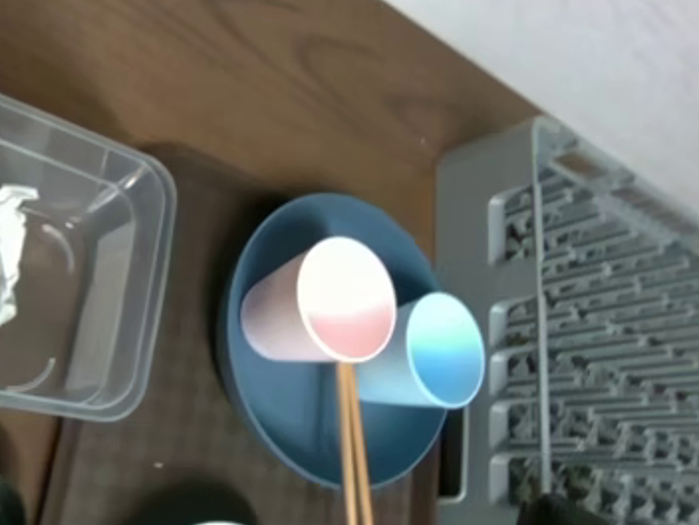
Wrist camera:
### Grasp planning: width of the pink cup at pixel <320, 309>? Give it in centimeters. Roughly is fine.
9 cm.

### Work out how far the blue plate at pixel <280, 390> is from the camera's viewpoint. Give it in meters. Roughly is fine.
0.45 m.

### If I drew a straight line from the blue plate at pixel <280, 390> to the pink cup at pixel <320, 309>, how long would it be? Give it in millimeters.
88 mm.

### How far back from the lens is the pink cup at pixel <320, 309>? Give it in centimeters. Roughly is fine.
39 cm.

